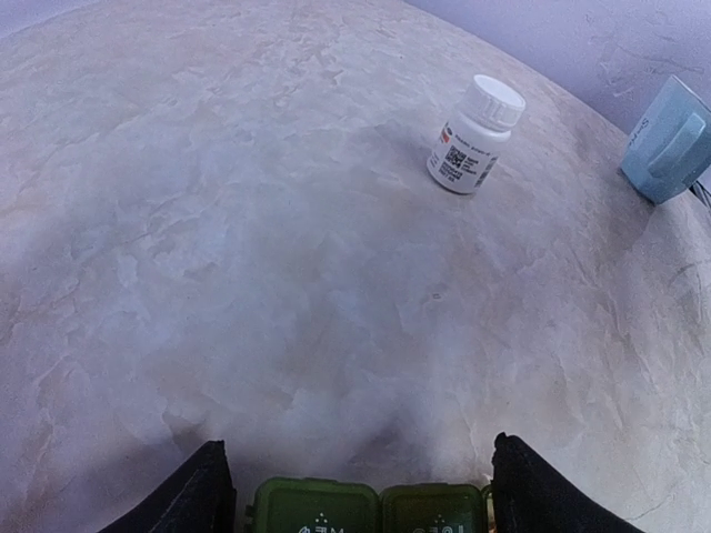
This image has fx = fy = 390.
[request] Given the gripper's current pointing direction, how far ahead of the fingertips is the white pill bottle at column 474, row 136? In mm, please.
[reply] 124 millimeters.
[request] how to center the jaws on the white pill bottle at column 474, row 136? left or right, up or down, how much
In mm, please.
[reply] 56 millimeters right / 66 millimeters up.
[request] Distance of the pale blue mug at column 668, row 154 from the gripper fingertips? In mm, please.
[reply] 346 millimeters.
